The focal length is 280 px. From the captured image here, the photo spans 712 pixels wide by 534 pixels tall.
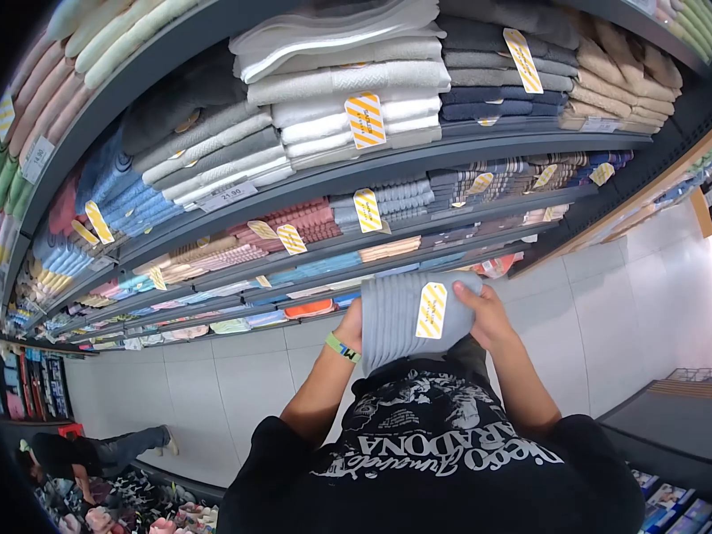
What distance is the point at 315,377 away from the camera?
0.409 m

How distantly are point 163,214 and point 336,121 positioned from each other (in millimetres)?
332

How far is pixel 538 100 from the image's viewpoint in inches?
10.34

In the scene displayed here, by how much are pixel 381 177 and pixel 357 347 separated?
0.290m

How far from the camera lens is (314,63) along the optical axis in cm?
20.7

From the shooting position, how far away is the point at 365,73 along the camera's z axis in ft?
0.728

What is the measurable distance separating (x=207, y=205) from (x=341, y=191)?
9.10 inches

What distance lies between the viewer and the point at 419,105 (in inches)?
10.94

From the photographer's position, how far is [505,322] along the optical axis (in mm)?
371

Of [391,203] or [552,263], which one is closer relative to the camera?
[391,203]

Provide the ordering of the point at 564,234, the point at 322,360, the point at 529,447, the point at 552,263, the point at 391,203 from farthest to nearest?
the point at 552,263, the point at 564,234, the point at 391,203, the point at 322,360, the point at 529,447

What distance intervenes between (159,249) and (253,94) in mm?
372

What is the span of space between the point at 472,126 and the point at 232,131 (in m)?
0.310

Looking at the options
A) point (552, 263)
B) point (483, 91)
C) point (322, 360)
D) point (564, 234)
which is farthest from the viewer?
point (552, 263)

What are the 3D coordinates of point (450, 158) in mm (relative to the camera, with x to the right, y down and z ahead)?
(152, -180, 408)

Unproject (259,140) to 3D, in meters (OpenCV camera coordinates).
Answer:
(-0.119, -0.149, 0.289)

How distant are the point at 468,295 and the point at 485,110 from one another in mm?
273

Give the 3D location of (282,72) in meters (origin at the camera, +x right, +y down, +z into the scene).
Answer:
(-0.076, -0.187, 0.209)

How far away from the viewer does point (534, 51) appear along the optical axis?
0.193 metres

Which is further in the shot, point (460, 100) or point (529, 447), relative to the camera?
point (460, 100)

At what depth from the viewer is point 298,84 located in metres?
0.219

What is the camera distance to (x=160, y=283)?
56.7cm

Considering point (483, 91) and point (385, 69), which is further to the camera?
point (483, 91)
